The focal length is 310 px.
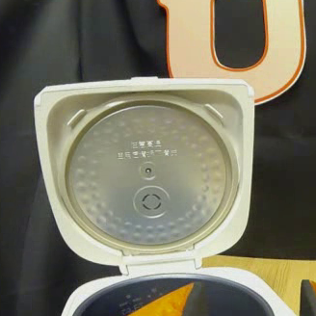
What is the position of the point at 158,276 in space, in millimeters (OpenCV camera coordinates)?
(-7, 166, 358)

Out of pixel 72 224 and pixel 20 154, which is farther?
pixel 20 154

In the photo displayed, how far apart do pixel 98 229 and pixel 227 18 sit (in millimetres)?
469

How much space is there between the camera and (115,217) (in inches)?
14.22

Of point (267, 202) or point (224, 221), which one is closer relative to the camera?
point (224, 221)

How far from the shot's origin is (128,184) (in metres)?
0.35

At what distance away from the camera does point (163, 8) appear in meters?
0.61

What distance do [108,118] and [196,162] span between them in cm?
11.3

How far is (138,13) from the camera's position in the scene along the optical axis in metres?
0.69

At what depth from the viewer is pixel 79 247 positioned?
361mm

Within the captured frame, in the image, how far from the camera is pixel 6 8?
609 mm

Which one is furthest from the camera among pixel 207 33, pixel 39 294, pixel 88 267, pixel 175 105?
pixel 88 267

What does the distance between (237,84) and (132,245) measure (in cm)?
25.1

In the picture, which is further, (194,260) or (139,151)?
(194,260)

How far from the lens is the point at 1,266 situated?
1.923ft

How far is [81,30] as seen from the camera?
2.510 ft

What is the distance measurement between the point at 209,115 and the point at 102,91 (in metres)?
0.12

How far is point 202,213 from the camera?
36.9 centimetres

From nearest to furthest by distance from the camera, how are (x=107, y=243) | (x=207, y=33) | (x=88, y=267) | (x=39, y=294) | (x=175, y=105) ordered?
(x=175, y=105) < (x=107, y=243) < (x=207, y=33) < (x=39, y=294) < (x=88, y=267)

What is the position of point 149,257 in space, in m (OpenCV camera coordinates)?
(-0.016, 0.142, 0.376)

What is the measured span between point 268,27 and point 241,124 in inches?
10.90

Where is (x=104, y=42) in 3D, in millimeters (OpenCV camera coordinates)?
(-156, -333, 753)

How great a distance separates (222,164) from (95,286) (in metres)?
0.23
